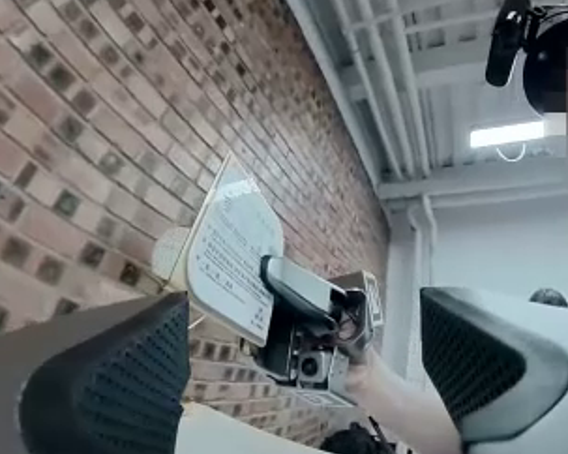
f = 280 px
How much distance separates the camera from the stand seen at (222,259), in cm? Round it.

Maybe 21 cm.

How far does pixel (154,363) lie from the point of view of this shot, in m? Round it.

Estimated at 0.10 m.

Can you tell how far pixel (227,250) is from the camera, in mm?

Somewhere near 212 mm.

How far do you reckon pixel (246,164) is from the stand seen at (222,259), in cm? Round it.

Around 77 cm, point to point.

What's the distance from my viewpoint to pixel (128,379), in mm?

About 83 mm from the camera.

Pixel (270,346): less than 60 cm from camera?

Yes

